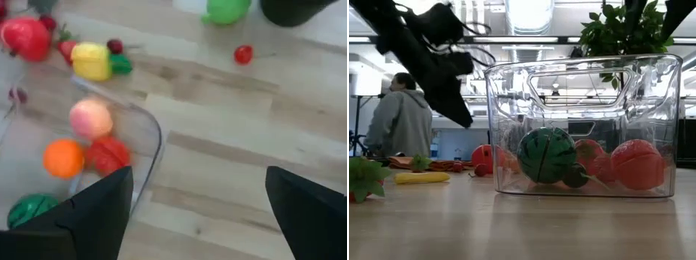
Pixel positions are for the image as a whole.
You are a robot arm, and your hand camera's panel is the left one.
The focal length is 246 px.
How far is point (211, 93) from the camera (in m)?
0.345
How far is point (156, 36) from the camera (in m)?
0.358
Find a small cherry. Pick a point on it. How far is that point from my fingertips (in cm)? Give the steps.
Where the fingertips would meet: at (206, 176), depth: about 10.9 cm
Small cherry: at (244, 53), depth: about 32.9 cm
Forward = object depth - fingertip depth = 32.9 - 10.9 = 22.0 cm
Right of the fingertips: about 7.2 cm
Down from the fingertips: about -12.8 cm
Straight-line distance = sqrt(forward^2 + right^2 + down^2) = sqrt(22.0^2 + 7.2^2 + (-12.8)^2) = 26.5 cm
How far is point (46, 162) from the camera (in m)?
0.311
